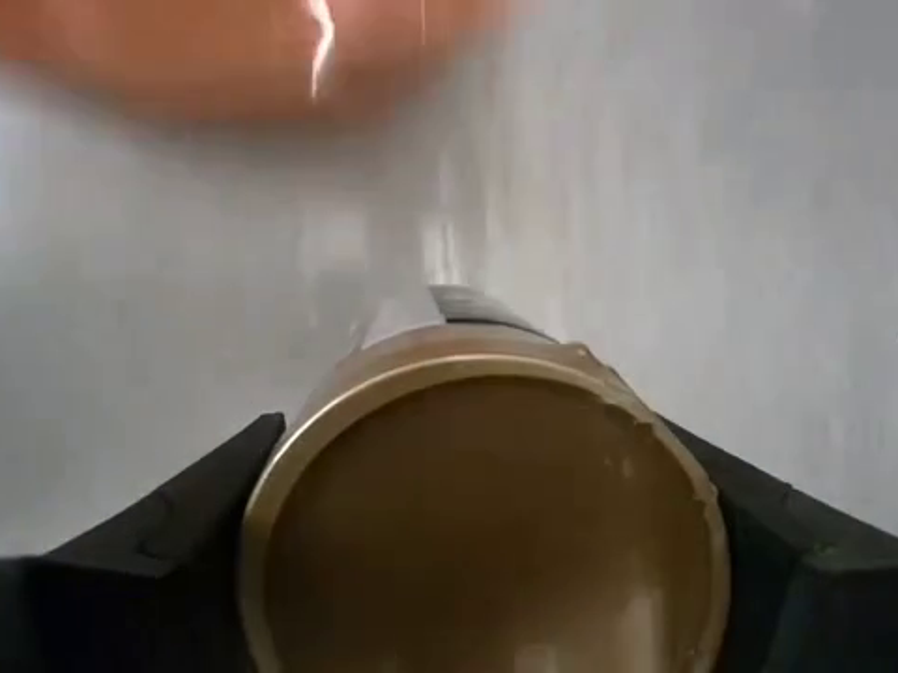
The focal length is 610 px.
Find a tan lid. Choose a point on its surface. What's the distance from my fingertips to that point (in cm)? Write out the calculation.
Where the fingertips would meet: at (455, 448), depth ~ 11.0 cm
Tan lid: at (496, 543), depth ~ 7.3 cm
Ahead = object depth - fingertip depth = 7.3 - 11.0 = -3.7 cm
Right of the fingertips ~ 0.2 cm
Down from the fingertips ~ 0.5 cm
Straight-line distance = sqrt(ahead**2 + right**2 + down**2) = sqrt((-3.7)**2 + 0.2**2 + 0.5**2) = 3.7 cm
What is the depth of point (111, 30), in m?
0.233
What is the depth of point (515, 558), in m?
0.073
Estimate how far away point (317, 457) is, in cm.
7.2
